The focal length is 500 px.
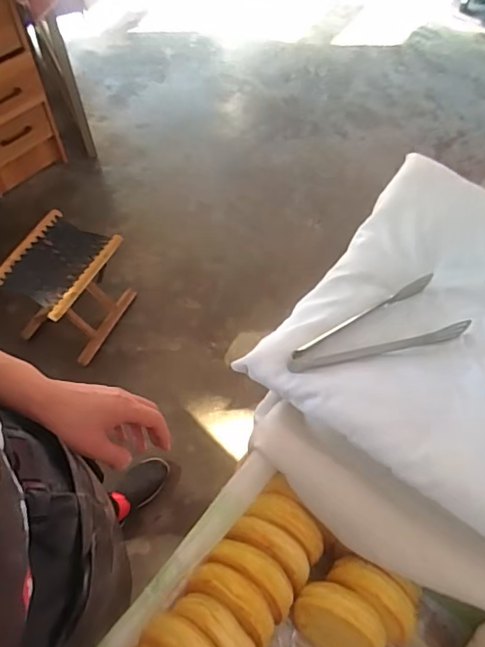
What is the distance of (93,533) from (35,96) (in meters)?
1.789

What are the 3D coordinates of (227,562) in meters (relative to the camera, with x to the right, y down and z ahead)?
(-0.016, 0.259, 0.538)

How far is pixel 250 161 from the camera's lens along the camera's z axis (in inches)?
86.81

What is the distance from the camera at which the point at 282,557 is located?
52.7 cm

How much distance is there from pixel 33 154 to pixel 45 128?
12.1 cm

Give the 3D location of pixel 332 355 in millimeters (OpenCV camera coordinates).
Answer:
(107, 38, 582)

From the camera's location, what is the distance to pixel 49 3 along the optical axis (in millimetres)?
2259

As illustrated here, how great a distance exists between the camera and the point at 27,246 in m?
1.541

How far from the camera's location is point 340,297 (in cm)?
63.3

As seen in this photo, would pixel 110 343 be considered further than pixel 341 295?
Yes

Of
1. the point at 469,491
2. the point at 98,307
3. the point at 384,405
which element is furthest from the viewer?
the point at 98,307

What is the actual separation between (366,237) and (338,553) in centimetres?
41.2

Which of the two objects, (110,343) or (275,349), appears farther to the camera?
(110,343)

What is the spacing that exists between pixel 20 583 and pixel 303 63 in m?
2.817

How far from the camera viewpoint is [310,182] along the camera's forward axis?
1999 millimetres

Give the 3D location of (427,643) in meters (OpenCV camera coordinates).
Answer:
(0.218, 0.376, 0.571)

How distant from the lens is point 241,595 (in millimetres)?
507

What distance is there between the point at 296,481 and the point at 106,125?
7.243ft

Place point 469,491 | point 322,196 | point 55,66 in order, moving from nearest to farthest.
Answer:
point 469,491
point 322,196
point 55,66

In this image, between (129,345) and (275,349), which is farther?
(129,345)

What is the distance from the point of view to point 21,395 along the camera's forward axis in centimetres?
50.2

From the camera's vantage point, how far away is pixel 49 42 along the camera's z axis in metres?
2.339

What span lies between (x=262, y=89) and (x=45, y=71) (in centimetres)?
106.0
